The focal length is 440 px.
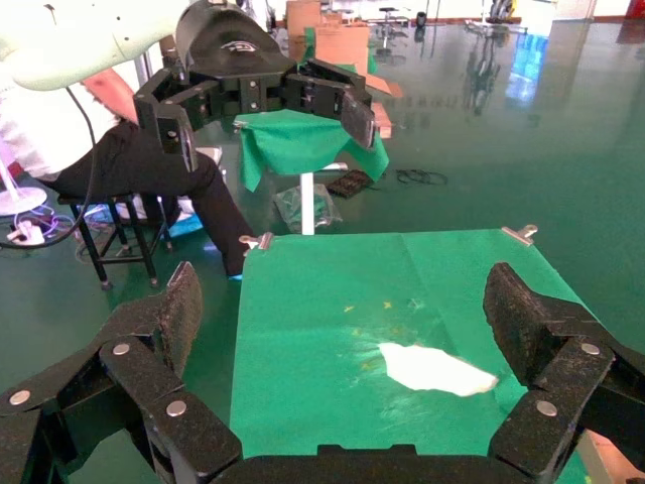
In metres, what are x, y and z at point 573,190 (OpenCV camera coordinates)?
(1.324, -0.273, 2.338)

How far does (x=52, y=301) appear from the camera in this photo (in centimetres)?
176.6

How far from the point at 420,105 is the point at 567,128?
104.2 cm

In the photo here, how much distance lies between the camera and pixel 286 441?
538mm

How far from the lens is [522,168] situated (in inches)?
100.21

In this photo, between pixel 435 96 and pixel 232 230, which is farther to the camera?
pixel 435 96

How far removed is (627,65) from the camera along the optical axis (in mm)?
4247

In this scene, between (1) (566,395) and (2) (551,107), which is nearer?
(1) (566,395)

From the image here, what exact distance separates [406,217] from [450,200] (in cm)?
29.8

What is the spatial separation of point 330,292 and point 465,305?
23.0cm

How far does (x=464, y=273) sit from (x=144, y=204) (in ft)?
5.15

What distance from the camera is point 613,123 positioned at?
122.53 inches

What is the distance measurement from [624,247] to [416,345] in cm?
172.4

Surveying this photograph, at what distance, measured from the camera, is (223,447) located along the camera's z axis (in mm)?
73

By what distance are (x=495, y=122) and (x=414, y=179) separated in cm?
110.2

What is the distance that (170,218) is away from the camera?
79.55 inches

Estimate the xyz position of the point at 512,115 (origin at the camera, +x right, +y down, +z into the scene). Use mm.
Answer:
(1390, -927, 3251)

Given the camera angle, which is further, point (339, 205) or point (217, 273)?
point (339, 205)

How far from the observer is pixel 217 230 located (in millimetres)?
1768

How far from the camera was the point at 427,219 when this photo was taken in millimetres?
2123

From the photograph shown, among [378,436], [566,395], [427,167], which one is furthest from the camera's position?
[427,167]

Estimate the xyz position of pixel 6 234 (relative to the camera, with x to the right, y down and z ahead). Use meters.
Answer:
(-1.552, -0.037, 2.104)

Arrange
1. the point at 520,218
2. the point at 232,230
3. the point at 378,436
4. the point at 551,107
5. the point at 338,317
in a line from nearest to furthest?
the point at 378,436 → the point at 338,317 → the point at 232,230 → the point at 520,218 → the point at 551,107
